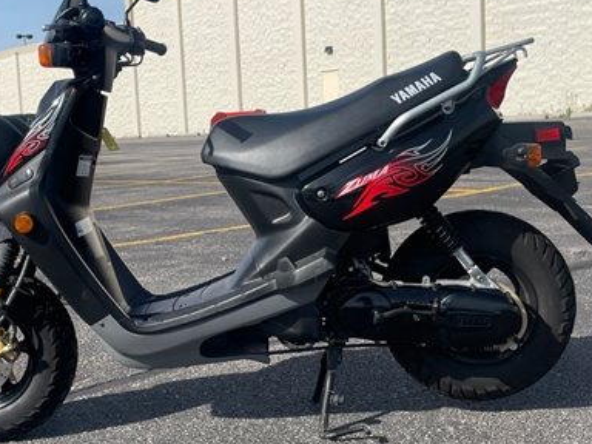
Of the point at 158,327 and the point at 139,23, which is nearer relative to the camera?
the point at 158,327

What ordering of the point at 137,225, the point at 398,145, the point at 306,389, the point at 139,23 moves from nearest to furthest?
the point at 398,145 < the point at 306,389 < the point at 137,225 < the point at 139,23

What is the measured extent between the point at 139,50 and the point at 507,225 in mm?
1609

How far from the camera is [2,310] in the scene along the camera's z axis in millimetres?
3149

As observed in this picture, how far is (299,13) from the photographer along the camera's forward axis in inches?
1579

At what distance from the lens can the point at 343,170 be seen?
10.1 ft

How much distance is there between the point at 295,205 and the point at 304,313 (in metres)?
0.40

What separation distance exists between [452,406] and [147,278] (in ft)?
9.88

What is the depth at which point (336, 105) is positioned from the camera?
126 inches

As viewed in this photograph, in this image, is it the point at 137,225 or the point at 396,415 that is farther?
the point at 137,225

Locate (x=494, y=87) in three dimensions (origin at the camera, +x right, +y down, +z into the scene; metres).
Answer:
(0.75, -0.51, 3.23)

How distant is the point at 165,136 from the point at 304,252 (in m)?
46.6

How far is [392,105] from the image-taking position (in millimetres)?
3118

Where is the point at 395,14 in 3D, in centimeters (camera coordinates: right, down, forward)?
(423, -886, 3617)

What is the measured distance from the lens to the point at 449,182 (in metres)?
3.19

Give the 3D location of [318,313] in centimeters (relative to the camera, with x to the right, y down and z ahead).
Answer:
(8, 34, 316)

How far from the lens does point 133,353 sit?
3.18m

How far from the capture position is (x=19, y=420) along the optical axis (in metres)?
3.18

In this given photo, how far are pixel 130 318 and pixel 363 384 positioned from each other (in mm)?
1125

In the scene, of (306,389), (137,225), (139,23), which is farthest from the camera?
(139,23)

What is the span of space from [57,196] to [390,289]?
1320 mm

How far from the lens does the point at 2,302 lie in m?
3.15

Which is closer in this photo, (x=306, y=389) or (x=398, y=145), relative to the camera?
(x=398, y=145)
